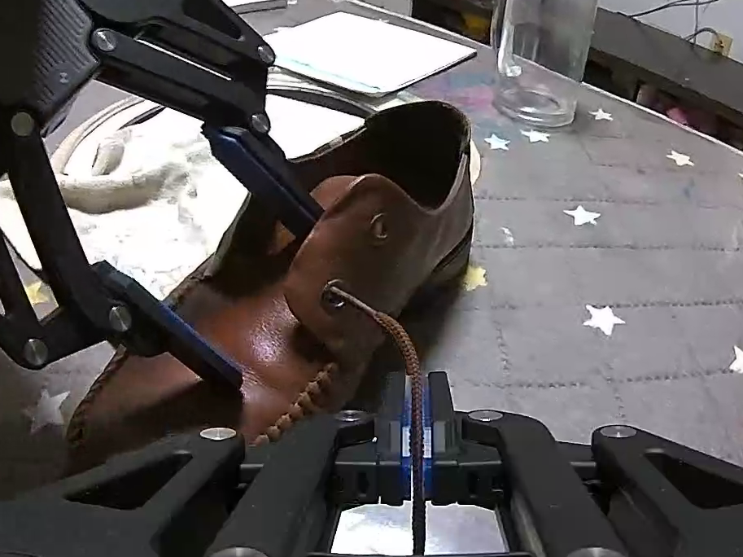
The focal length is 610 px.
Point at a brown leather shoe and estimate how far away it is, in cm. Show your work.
Location: (393, 186)
Edge pixels: (220, 246), (361, 375)
Span in the image = sqrt((361 - 220)^2 + (375 - 246)^2) = 191 px
Real span ≈ 7.4 cm
Distance from the camera = focal length * real span / span in the image = 610 * 7.4 / 191 = 23.6 cm
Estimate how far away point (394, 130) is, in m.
0.308
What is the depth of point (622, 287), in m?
0.342
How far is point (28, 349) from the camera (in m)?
0.143
